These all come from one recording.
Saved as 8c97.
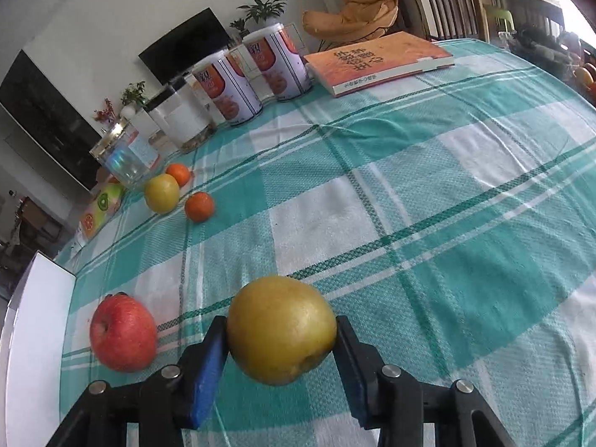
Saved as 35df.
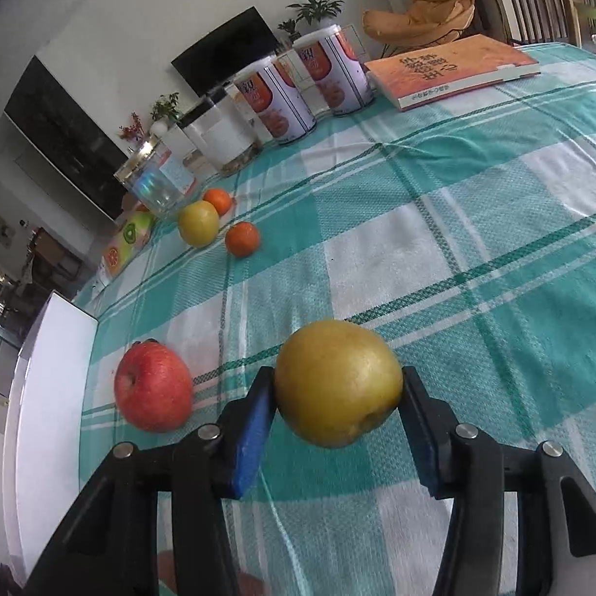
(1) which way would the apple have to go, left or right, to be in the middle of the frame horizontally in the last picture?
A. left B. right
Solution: B.
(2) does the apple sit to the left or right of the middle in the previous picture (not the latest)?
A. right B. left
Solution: B.
